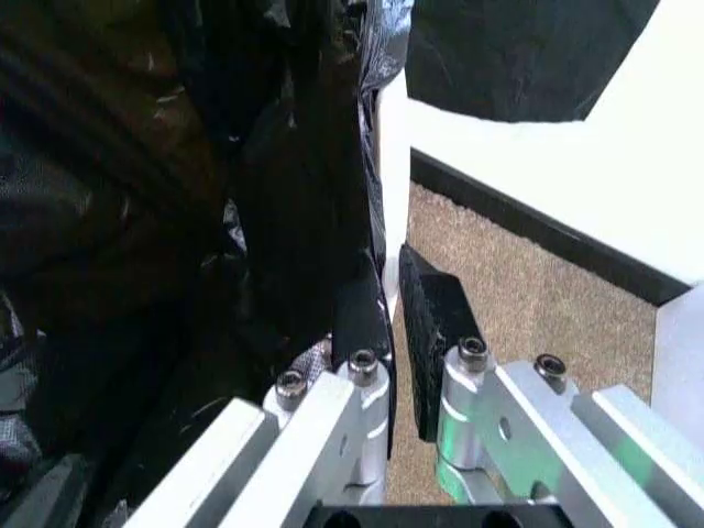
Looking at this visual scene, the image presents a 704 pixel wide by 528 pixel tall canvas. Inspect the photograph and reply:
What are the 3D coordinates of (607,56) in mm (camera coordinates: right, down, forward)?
(231, -138, 318)

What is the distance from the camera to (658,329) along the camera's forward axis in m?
0.53

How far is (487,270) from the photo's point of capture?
0.57 m

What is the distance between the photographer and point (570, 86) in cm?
34.5

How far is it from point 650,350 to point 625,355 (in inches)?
1.52

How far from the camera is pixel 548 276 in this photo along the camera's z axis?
0.56 meters

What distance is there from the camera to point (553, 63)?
0.33m

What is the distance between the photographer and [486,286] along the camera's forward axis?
1.833 ft

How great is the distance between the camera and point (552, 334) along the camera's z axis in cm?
53.7

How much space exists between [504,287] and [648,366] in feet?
0.71

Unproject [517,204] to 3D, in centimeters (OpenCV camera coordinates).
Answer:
(25.7, -6.8, 54.3)

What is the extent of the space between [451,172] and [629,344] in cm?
32.8

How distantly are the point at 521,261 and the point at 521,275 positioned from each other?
0.73 inches

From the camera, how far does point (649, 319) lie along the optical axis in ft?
1.77

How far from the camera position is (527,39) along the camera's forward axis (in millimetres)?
310

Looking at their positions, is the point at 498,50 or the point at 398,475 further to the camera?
the point at 398,475

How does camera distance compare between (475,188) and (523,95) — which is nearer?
(523,95)

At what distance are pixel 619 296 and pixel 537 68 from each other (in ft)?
1.22

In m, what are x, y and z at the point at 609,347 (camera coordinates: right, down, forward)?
(0.391, 0.094, 0.530)

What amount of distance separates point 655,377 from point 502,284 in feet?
0.75
